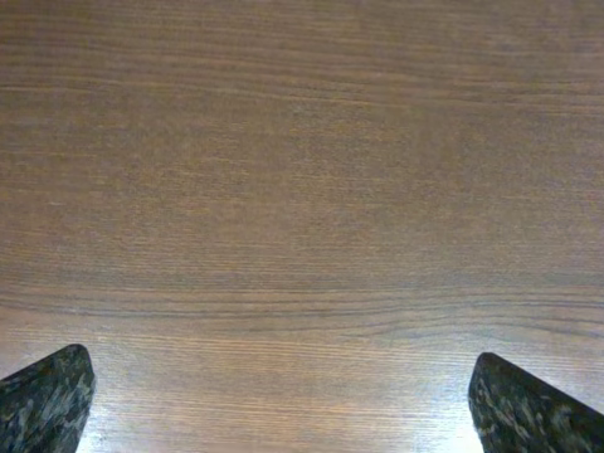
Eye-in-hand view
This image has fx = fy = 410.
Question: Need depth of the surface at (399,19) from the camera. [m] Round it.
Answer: 0.29 m

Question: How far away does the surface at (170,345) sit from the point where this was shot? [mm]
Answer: 302 mm

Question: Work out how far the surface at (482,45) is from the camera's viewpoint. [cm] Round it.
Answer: 30 cm

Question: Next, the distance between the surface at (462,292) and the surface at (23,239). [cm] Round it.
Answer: 33 cm

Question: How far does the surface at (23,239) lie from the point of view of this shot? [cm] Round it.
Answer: 29 cm

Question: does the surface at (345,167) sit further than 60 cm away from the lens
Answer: no

